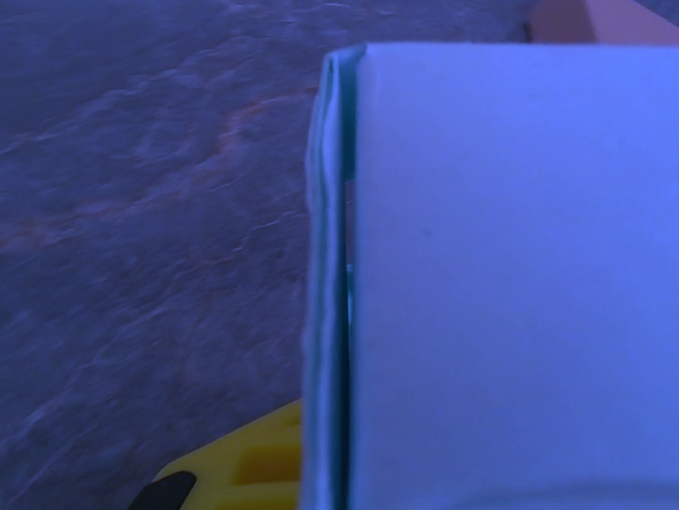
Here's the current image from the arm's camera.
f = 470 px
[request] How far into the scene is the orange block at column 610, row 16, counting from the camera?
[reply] Roughly 11.0in.
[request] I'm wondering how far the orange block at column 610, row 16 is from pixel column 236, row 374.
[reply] Roughly 11.7in.
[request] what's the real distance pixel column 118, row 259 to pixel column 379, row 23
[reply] Roughly 7.1in.
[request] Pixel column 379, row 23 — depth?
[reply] Roughly 9.6in.
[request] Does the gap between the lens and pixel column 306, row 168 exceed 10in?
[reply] No.
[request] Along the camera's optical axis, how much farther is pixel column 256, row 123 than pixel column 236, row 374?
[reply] Roughly 1.4in.
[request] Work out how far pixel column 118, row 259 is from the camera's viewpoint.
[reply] Roughly 5.8in.
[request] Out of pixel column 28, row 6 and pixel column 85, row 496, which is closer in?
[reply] Pixel column 85, row 496.
